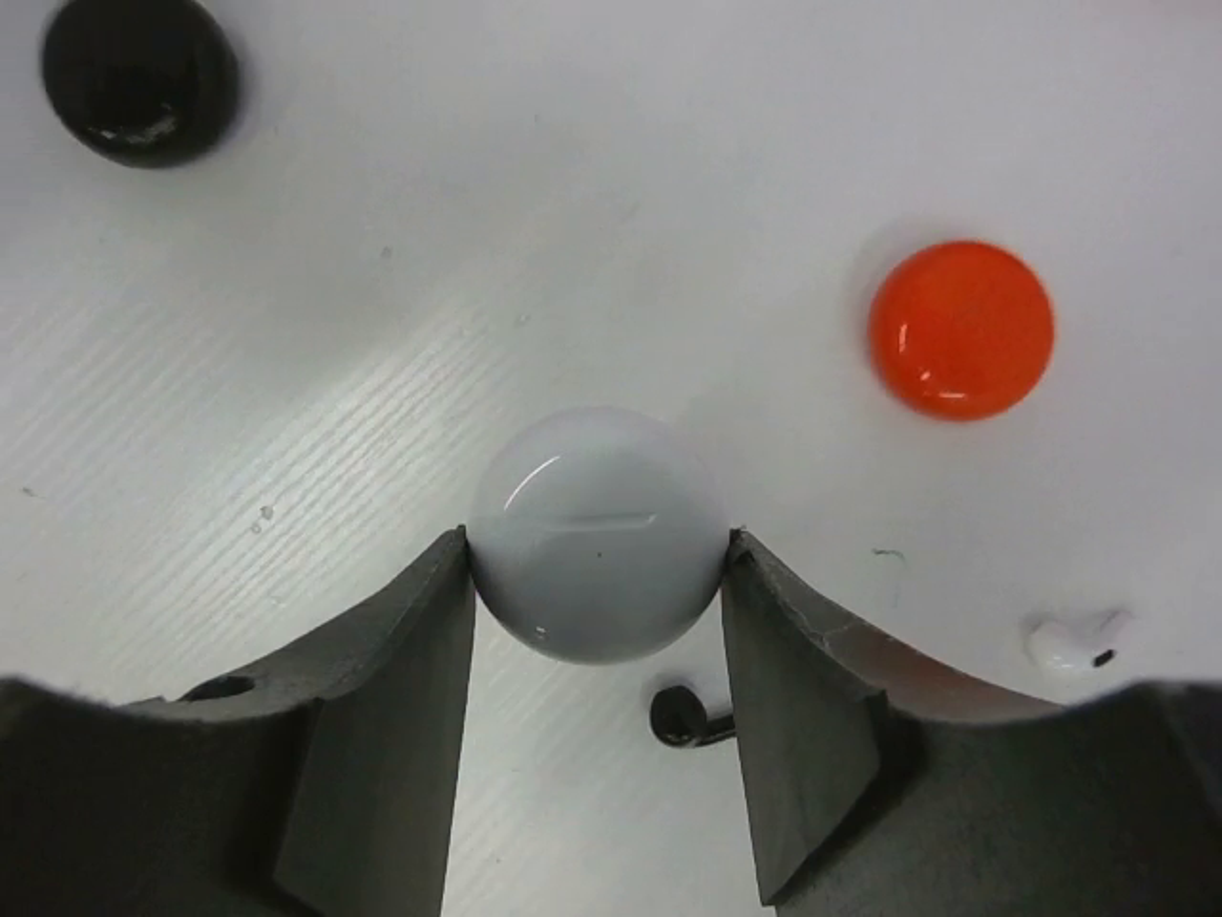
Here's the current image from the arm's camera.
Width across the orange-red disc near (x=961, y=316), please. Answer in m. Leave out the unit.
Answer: 0.046
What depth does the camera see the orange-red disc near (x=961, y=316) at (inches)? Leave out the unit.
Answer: 7.5
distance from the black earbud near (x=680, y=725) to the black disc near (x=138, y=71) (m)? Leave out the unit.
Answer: 0.222
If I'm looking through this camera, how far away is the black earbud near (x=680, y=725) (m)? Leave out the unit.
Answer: 0.199
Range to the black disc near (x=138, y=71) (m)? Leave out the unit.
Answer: 0.191
